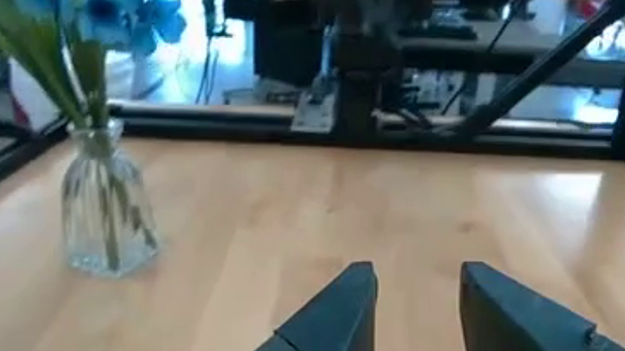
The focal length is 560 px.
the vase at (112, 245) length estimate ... 11.4 centimetres
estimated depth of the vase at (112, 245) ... 43.2 centimetres
